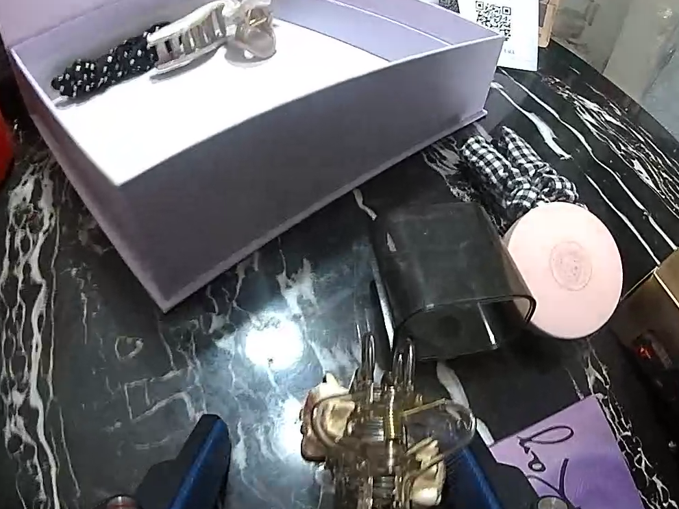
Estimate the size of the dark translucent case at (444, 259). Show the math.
Real size: about 5.3 cm
Edge pixels: (425, 202), (477, 353)
Size in pixels = sqrt((477 - 425)^2 + (353 - 202)^2) = 160 px
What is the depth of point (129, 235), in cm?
11.9
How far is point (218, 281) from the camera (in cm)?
15.6
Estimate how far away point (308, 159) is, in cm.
15.1
